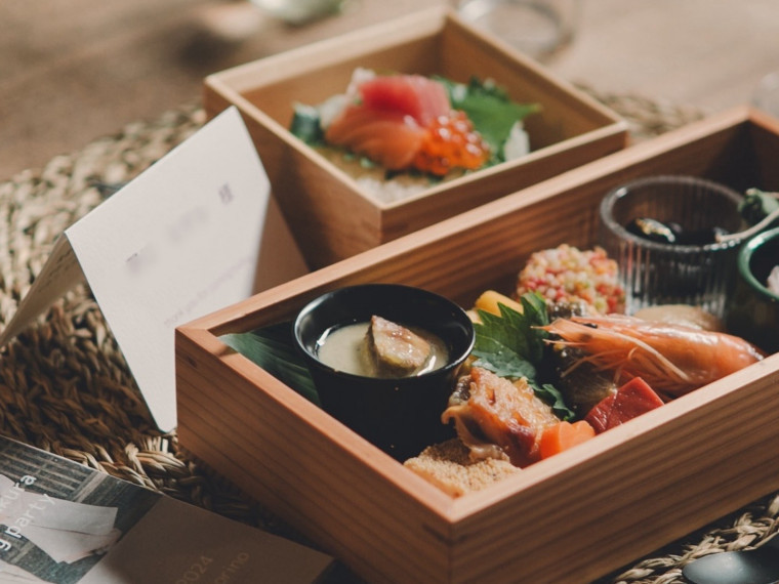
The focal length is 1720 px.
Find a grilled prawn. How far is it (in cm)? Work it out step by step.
Location: (654, 349)
Endpoints: (541, 327), (759, 360)
Apparent size = √((759 - 541)² + (360 - 327)²) = 220 px
Physical size ≈ 6.7 cm
Distance = focal length · physical size / apparent size = 1720 · 6.7 / 220 = 52.4 cm
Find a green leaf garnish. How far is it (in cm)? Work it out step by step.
Location: (519, 347)
Endpoints: (498, 303), (563, 419)
Apparent size = √((563 - 498)² + (419 - 303)²) = 133 px
Physical size ≈ 4.1 cm
Distance = focal length · physical size / apparent size = 1720 · 4.1 / 133 = 53.0 cm
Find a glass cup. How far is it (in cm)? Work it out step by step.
Location: (672, 258)
Endpoints: (622, 184), (725, 309)
Apparent size = √((725 - 622)² + (309 - 184)²) = 162 px
Physical size ≈ 5.5 cm
Distance = focal length · physical size / apparent size = 1720 · 5.5 / 162 = 58.4 cm
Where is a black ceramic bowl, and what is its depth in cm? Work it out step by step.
Location: (386, 397)
Endpoints: (352, 286), (425, 446)
Apparent size = √((425 - 352)² + (446 - 286)²) = 176 px
Physical size ≈ 5.1 cm
Distance = focal length · physical size / apparent size = 1720 · 5.1 / 176 = 49.8 cm
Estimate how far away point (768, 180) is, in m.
0.622
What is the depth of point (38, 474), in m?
0.513
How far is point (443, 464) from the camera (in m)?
0.481
